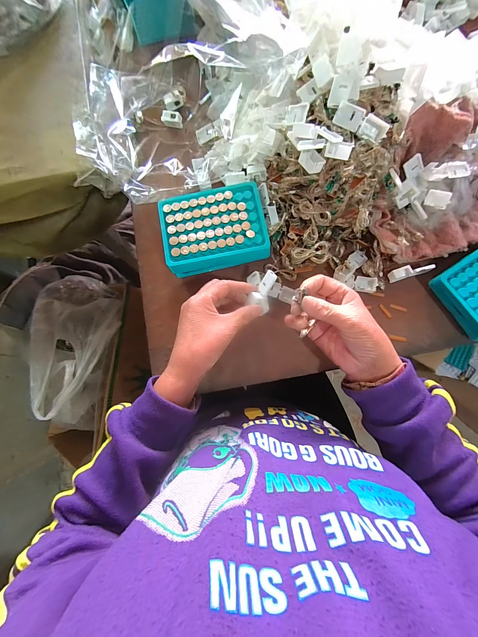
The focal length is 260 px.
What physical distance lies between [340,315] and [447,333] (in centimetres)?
20.0

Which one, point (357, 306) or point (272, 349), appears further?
point (272, 349)

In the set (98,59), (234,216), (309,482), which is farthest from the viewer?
(98,59)

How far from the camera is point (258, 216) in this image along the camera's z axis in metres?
0.329

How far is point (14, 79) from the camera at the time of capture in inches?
14.51

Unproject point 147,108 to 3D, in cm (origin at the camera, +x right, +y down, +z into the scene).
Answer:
(-14.0, -32.0, 38.9)

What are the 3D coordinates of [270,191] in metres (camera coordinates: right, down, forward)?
(0.041, -0.166, 0.334)

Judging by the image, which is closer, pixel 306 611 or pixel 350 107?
pixel 306 611

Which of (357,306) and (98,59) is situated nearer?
(357,306)

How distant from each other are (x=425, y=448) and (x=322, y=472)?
0.111m

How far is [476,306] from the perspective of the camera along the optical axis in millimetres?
314

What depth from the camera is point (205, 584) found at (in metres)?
0.137

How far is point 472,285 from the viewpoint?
0.320m

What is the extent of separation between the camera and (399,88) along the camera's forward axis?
0.280 m

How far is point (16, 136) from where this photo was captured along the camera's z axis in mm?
357

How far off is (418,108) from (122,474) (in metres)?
0.502

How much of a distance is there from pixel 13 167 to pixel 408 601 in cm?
56.9

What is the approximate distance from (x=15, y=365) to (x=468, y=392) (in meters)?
1.316

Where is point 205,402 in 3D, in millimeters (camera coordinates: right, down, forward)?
(-67, 168, 511)

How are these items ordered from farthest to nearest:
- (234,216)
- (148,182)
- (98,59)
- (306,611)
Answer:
1. (98,59)
2. (148,182)
3. (234,216)
4. (306,611)

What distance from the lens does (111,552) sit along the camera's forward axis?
169 mm

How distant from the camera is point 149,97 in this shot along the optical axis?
1.258 feet

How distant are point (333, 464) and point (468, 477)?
0.140 m
